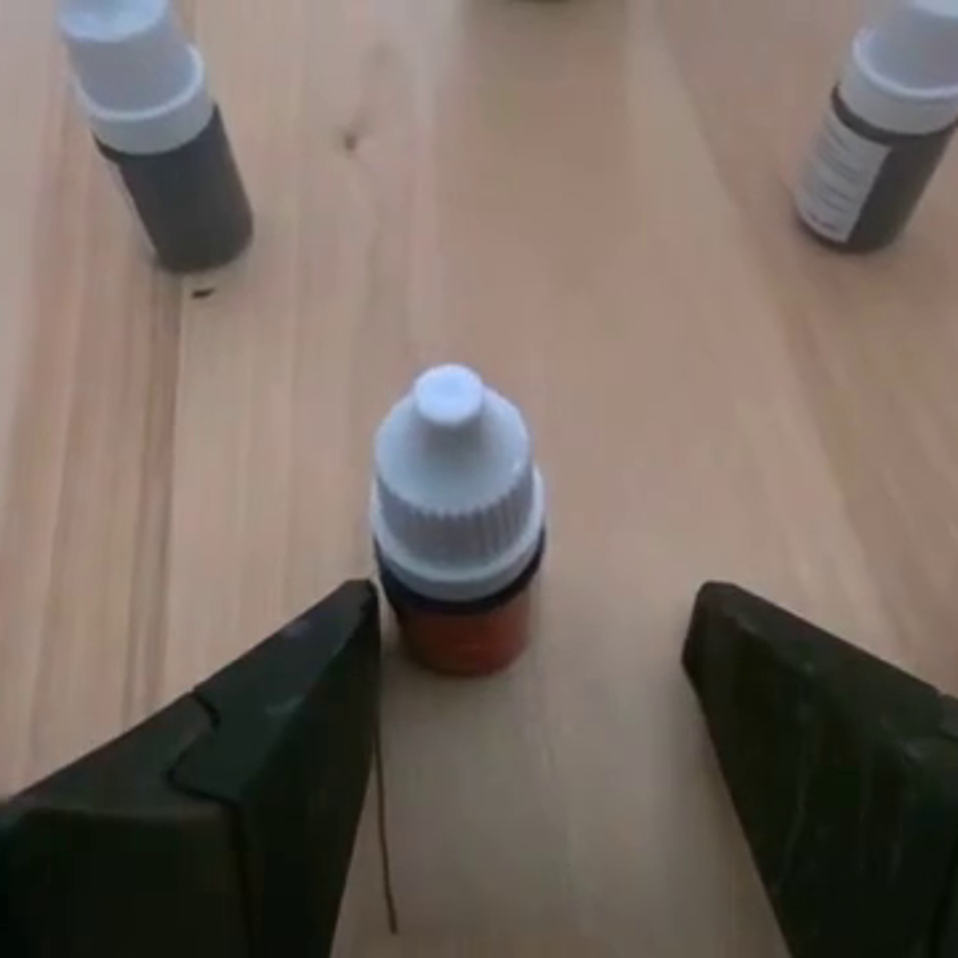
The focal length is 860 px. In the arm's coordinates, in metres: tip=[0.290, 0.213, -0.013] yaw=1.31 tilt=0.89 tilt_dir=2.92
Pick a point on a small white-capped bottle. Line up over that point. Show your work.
Small white-capped bottle: at (456, 536)
Going straight down, the gripper lands at: (556, 623)
Error right in the picture ≈ -0.010 m
Error up in the picture ≈ -0.004 m
Picture right, in the arm's axes = (cos(yaw), sin(yaw)) = (cos(1.31), sin(1.31)) = (0.258, 0.966)
Picture up, in the arm's axes = (-sin(yaw), cos(yaw)) = (-0.966, 0.258)
Move = error right · picture right + error up · picture up = -0.010 · (0.258, 0.966) + (-0.004) · (-0.966, 0.258) = (0.001, -0.011) m
Target = tip + move = (0.290, 0.213) + (0.001, -0.011) = (0.291, 0.202) m
Length of the move = √(0.001² + (-0.011)²) = 0.011 m
Lined up already (within 0.02 m)? 0.011 < 0.02, so yes
